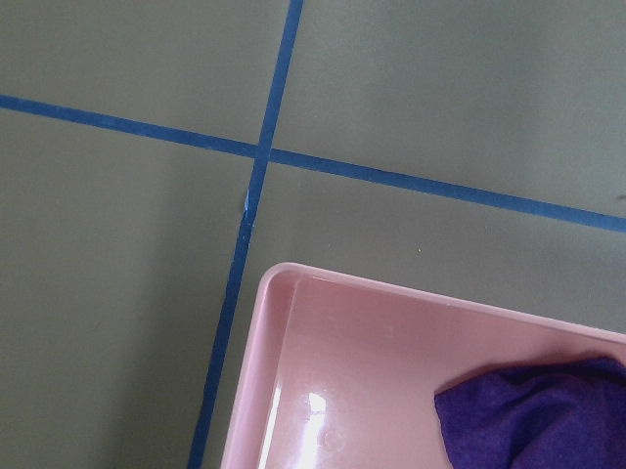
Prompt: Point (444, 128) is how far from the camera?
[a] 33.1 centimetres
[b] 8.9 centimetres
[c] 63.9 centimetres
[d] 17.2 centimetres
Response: [a]

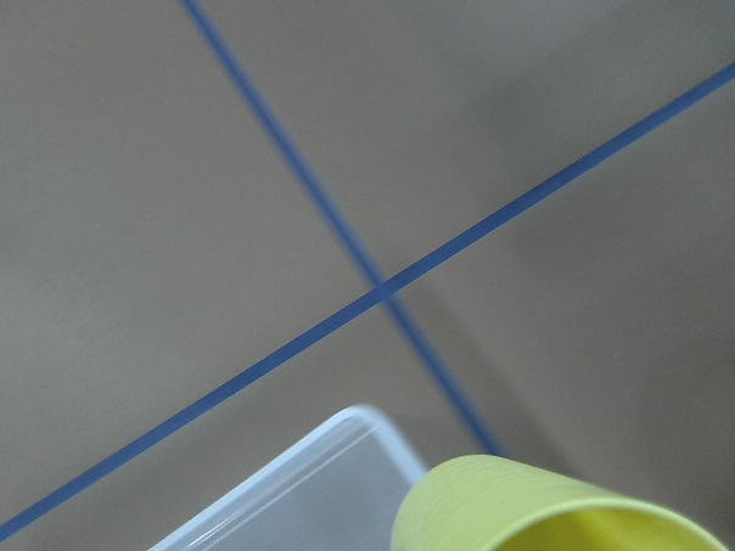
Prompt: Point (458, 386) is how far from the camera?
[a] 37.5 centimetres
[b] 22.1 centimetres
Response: [a]

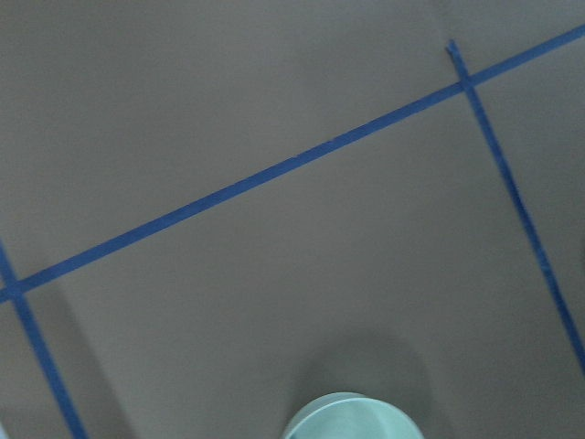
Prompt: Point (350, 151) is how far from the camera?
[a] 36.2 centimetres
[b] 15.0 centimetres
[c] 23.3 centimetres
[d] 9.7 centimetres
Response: [a]

